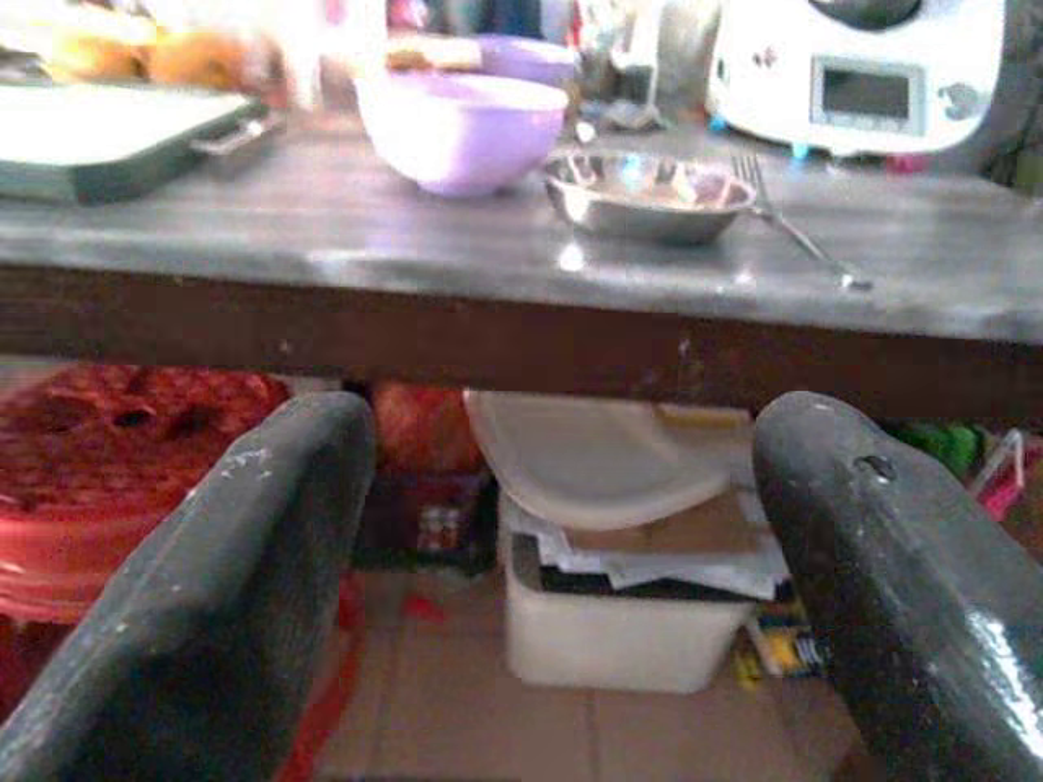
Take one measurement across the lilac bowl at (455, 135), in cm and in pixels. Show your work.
Physical size ≈ 12.0 cm
Edge pixels: (369, 135), (558, 135)
Size in the image = 558 - 369 = 189 px
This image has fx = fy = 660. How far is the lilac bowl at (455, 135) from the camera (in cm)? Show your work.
Distance from the camera = focal length · physical size / size in the image = 660 · 12.0 / 189 = 41.9 cm
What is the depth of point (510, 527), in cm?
82.7
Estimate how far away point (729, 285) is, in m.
0.351
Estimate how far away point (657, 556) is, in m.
0.798
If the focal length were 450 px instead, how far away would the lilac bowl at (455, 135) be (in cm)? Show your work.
Distance from the camera = focal length · physical size / size in the image = 450 · 12.0 / 189 = 28.6 cm
